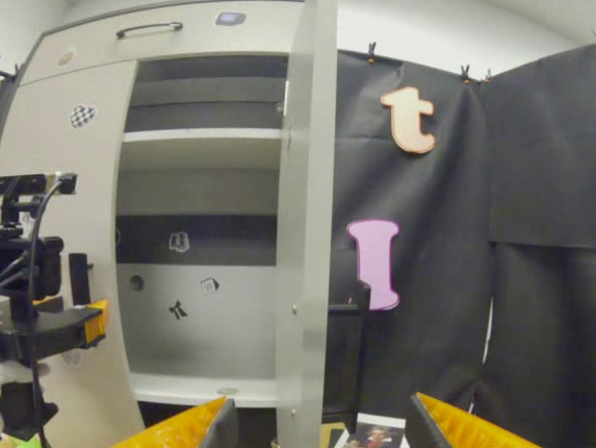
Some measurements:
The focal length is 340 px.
Operator: Need to know how much deeper the spot at x=495, y=64 is than the spot at x=264, y=323. Use centimetres.
Robot: 36.7 centimetres
Operator: Report the depth value at the spot at x=259, y=47. Use centimetres.
Robot: 44.9 centimetres
Operator: Find how much deeper the spot at x=472, y=182 is than the spot at x=160, y=112 in this image. Use centimetres.
Robot: 35.9 centimetres
Operator: Report the depth value at the spot at x=81, y=159. Use centimetres.
Robot: 41.2 centimetres
Operator: What's the camera's distance to the spot at x=128, y=280? Use centimetres.
Robot: 74.1 centimetres
